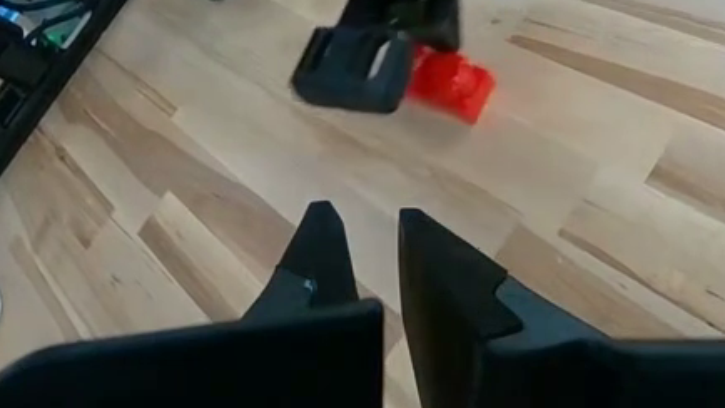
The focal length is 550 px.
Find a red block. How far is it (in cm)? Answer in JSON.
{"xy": [453, 84], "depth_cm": 31.7}
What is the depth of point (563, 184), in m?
0.303
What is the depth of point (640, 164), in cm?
28.9
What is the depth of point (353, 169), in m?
0.369
